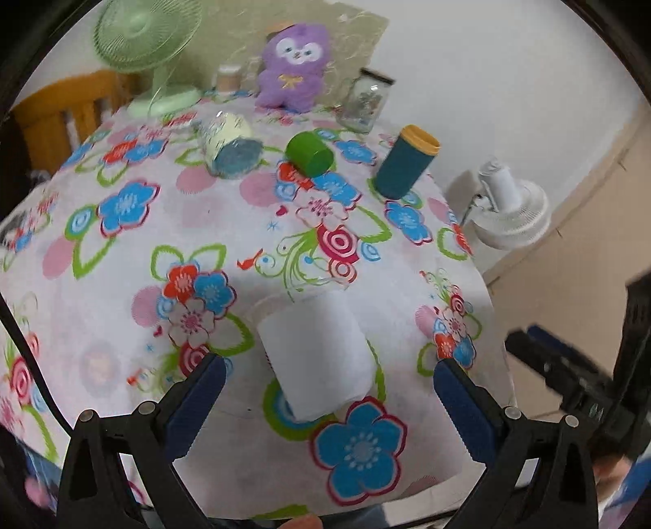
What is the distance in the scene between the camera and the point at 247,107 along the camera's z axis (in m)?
0.395

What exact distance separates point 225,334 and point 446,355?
0.217 metres

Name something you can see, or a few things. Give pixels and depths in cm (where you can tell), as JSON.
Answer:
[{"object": "green cup", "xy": [307, 155], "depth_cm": 28.3}, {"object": "glass jar", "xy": [364, 102]}, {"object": "patterned cup", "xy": [228, 145], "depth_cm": 22.7}, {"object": "flowered tablecloth", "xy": [122, 285], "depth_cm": 17.0}, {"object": "purple plush toy", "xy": [291, 67]}, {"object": "green fan", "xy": [147, 45]}]

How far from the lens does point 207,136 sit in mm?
237

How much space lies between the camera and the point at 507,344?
0.142 meters

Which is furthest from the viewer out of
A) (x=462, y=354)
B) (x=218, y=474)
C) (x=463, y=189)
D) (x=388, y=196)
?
(x=463, y=189)

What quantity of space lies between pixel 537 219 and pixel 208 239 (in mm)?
769

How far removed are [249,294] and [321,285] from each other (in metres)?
0.067

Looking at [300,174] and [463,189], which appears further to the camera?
[463,189]

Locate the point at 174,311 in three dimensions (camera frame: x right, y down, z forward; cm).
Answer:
(-12.7, 2.3, 17.8)

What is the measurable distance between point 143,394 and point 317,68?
1.904ft

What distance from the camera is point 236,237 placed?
0.233 m

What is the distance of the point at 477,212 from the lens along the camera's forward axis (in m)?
0.651

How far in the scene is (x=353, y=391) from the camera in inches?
5.29

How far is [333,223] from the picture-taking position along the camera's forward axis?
28.2 centimetres

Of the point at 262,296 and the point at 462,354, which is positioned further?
the point at 462,354

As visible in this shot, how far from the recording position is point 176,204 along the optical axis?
9.06 inches

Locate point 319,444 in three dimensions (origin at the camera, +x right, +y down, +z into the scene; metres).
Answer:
(-0.007, 0.122, 0.161)
